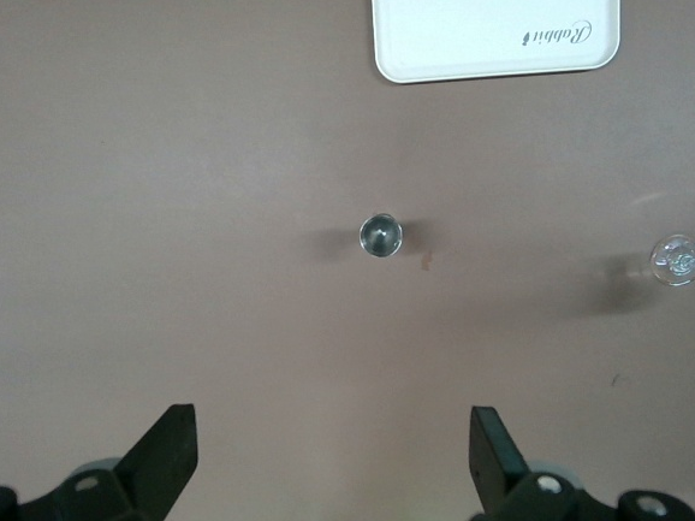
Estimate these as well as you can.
Q: Would you say the surface at (x=110, y=487) is behind the surface at (x=248, y=104), depth-wise, from the camera's view? Return a boolean.
A: False
Q: Measure the jigger at (x=382, y=235) to the surface at (x=207, y=51), straight line. Roughly is fine. Tell me briefly.
A: They're about 35 cm apart.
Q: What's the camera depth reading for the jigger at (x=382, y=235)? Roughly is fine. Tell me briefly.
A: Roughly 53 cm from the viewpoint.
